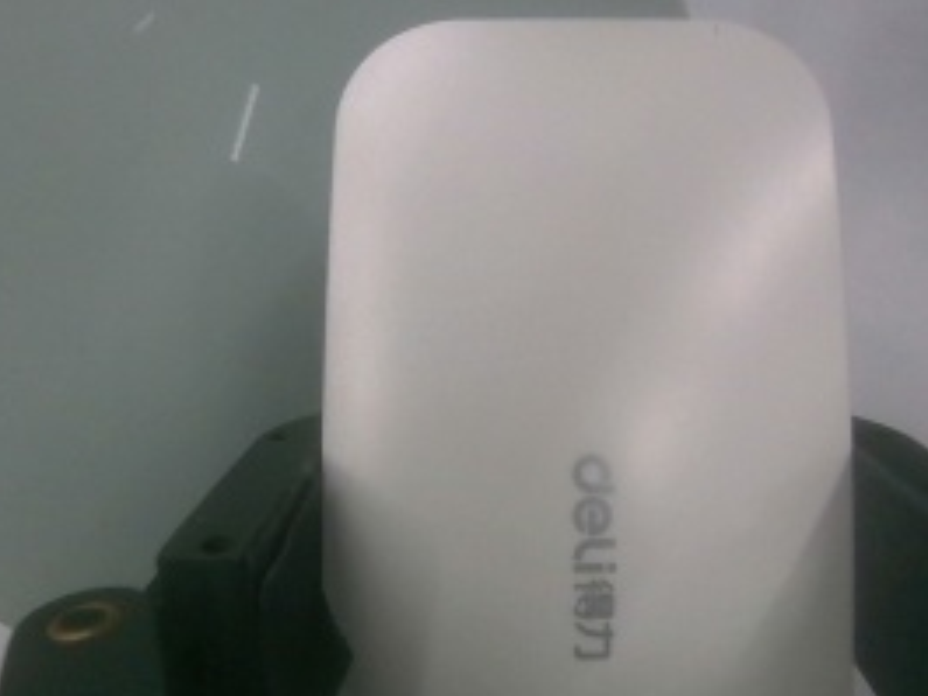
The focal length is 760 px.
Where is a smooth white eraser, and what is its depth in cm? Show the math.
Location: (583, 431)
Endpoints: (327, 428), (849, 428)
Apparent size = 849 - 327 = 522 px
True size ~ 5.9 cm
Distance = focal length * true size / apparent size = 760 * 5.9 / 522 = 8.6 cm
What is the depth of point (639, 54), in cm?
8.9
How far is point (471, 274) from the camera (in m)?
0.09
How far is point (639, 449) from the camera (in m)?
0.08
